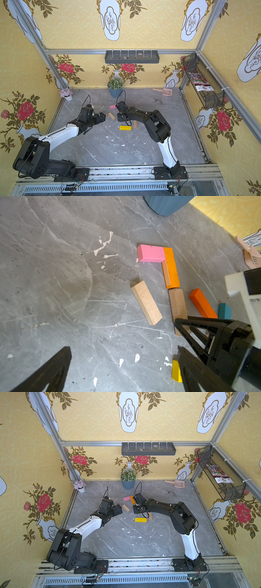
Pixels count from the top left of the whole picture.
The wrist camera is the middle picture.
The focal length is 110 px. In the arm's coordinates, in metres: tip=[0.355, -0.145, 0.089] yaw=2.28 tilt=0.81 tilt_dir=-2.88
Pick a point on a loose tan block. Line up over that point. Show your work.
Loose tan block: pixel (146, 302)
Where the gripper would land: (100, 338)
Gap right in the picture: about 0.077 m
Gap up in the picture: about 0.055 m
Picture right, in the arm's axes = (cos(yaw), sin(yaw)) = (cos(2.28), sin(2.28)) = (-0.651, 0.759)
Picture up, in the arm's axes = (-sin(yaw), cos(yaw)) = (-0.759, -0.651)
Move = gap right * picture right + gap up * picture up = 0.077 * (-0.651, 0.759) + 0.055 * (-0.759, -0.651) = (-0.092, 0.023) m
Goal = tip + move = (0.355, -0.145) + (-0.092, 0.023) = (0.263, -0.122) m
Distance to move = sqrt((-0.092)^2 + 0.023^2) = 0.095 m
Lined up before the move (within 0.02 m)? 0.095 >= 0.02, so no
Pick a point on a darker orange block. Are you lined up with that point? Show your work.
Darker orange block: pixel (202, 304)
Where the gripper would land: (100, 338)
Gap right in the picture: about 0.240 m
Gap up in the picture: about 0.060 m
Picture right, in the arm's axes = (cos(yaw), sin(yaw)) = (cos(2.28), sin(2.28)) = (-0.651, 0.759)
Picture up, in the arm's axes = (-sin(yaw), cos(yaw)) = (-0.759, -0.651)
Move = gap right * picture right + gap up * picture up = 0.240 * (-0.651, 0.759) + 0.060 * (-0.759, -0.651) = (-0.202, 0.143) m
Goal = tip + move = (0.355, -0.145) + (-0.202, 0.143) = (0.153, -0.002) m
Distance to move = sqrt((-0.202)^2 + 0.143^2) = 0.247 m
Lined up (within 0.02 m)? 0.247 >= 0.02, so no
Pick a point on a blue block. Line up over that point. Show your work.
Blue block: pixel (225, 311)
Where the gripper would land: (100, 338)
Gap right in the picture: about 0.331 m
Gap up in the picture: about 0.045 m
Picture right, in the arm's axes = (cos(yaw), sin(yaw)) = (cos(2.28), sin(2.28)) = (-0.651, 0.759)
Picture up, in the arm's axes = (-sin(yaw), cos(yaw)) = (-0.759, -0.651)
Move = gap right * picture right + gap up * picture up = 0.331 * (-0.651, 0.759) + 0.045 * (-0.759, -0.651) = (-0.250, 0.222) m
Goal = tip + move = (0.355, -0.145) + (-0.250, 0.222) = (0.105, 0.077) m
Distance to move = sqrt((-0.250)^2 + 0.222^2) = 0.334 m
Lined up before the move (within 0.02 m)? 0.334 >= 0.02, so no
